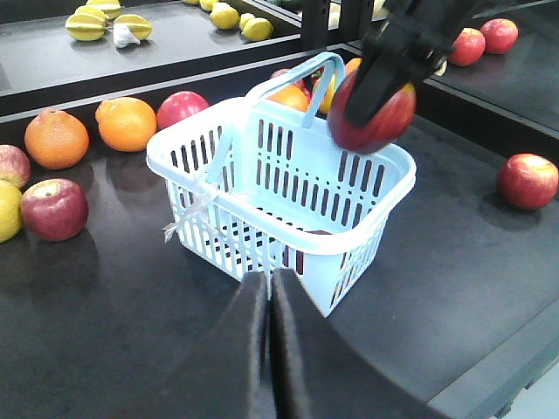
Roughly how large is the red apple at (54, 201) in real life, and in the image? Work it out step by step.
Real size ~ 8.2 cm
Edge pixels: (54, 179), (54, 241)
Size in pixels = 241 - 179 = 62 px
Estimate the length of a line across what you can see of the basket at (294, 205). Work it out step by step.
Real size ~ 29.1 cm
Edge pixels: (221, 102), (351, 285)
Size in pixels = sqrt((351 - 221)**2 + (285 - 102)**2) = 224 px
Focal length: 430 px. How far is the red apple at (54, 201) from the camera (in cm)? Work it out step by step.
Distance = focal length * real size / size in pixels = 430 * 8.2 / 62 = 56.9 cm
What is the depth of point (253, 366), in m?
0.072
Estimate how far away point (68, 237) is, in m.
0.576
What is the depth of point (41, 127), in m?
0.672
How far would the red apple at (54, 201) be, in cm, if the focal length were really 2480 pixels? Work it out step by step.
Distance = focal length * real size / size in pixels = 2480 * 8.2 / 62 = 328.0 cm
